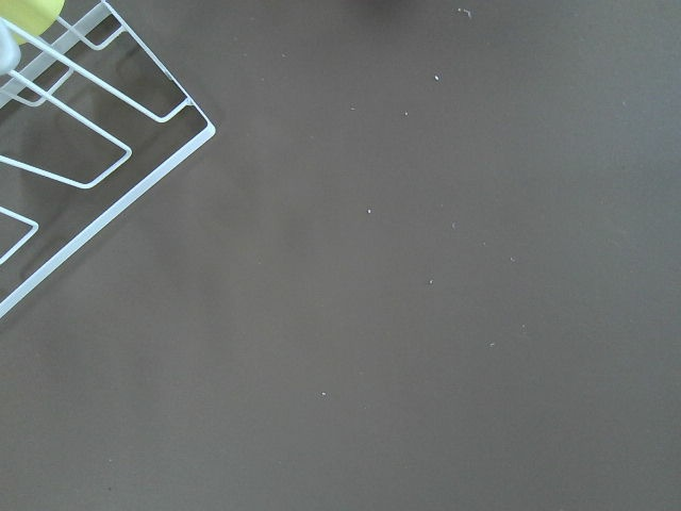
If I drew a straight line from the rack at pixel column 96, row 182 to the spot at pixel column 493, row 388, how long would it be (m)?
0.32 m.
How far is the spot at pixel column 347, row 39 from the spot at pixel column 160, row 153 (m)?
0.16 m.
Estimate how far from the lens the rack at pixel column 96, row 182 is. [m]
0.36 m.
